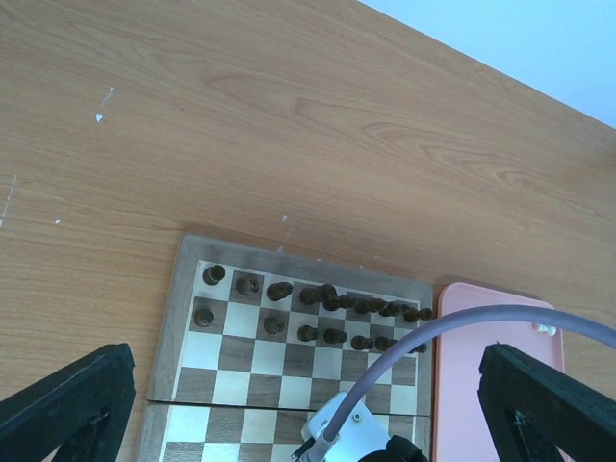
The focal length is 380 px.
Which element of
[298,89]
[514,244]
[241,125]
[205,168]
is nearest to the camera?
[205,168]

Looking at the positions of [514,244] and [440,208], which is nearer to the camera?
[440,208]

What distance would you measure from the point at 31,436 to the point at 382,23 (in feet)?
1.974

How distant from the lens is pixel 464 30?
552mm

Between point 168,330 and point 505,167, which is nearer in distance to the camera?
point 168,330

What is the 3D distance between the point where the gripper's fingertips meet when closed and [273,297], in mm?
262

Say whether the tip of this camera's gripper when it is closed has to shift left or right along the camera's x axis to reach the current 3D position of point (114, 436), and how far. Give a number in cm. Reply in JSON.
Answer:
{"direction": "left", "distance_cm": 4.4}

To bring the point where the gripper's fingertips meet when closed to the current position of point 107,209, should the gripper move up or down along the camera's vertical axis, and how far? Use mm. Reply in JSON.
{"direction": "up", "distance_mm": 56}

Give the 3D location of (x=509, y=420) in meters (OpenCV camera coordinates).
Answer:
(0.045, 0.041, 0.082)

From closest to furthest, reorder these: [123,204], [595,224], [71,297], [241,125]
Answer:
1. [71,297]
2. [123,204]
3. [241,125]
4. [595,224]

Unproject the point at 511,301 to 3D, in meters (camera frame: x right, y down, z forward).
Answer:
(0.283, 0.094, 0.510)

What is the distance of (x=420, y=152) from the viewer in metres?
0.512

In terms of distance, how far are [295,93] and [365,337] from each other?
0.291 m

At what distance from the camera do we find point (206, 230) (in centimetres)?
37.5

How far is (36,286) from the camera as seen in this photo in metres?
0.309

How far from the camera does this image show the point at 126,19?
0.387 m

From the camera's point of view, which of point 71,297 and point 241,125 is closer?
point 71,297

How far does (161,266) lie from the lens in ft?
1.153

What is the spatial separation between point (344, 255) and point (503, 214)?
0.282 metres

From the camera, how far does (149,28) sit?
395 mm

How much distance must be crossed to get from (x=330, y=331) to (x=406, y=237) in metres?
0.169

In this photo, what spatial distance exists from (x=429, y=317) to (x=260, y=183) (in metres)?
0.229

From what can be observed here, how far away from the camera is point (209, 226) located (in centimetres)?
37.7

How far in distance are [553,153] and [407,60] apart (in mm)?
313

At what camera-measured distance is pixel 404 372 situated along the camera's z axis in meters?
0.402

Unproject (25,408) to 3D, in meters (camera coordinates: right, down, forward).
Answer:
(-0.046, 0.029, 0.061)

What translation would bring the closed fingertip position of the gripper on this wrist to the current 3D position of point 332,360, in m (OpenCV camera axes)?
(0.027, 0.092, 0.278)
